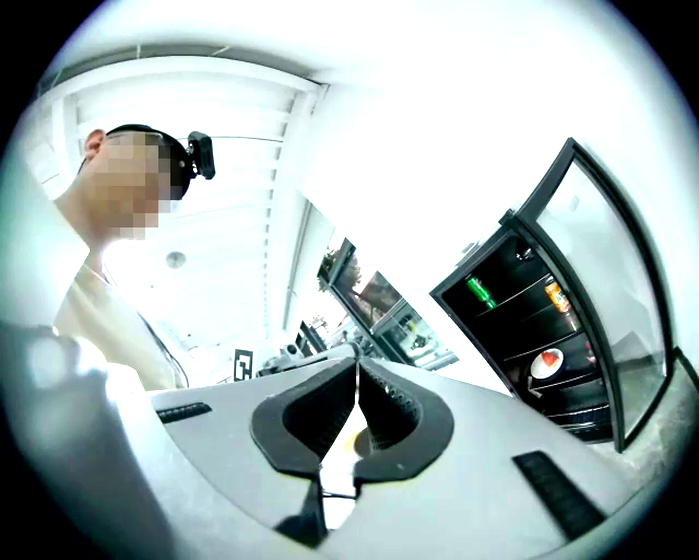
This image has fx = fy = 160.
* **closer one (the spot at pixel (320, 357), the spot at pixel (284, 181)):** The spot at pixel (320, 357).
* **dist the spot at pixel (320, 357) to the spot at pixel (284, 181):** 1.868 meters.
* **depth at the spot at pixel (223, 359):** 3.004 meters.
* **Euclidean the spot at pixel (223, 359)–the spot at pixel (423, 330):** 4.276 meters.
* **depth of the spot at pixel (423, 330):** 1.447 meters.
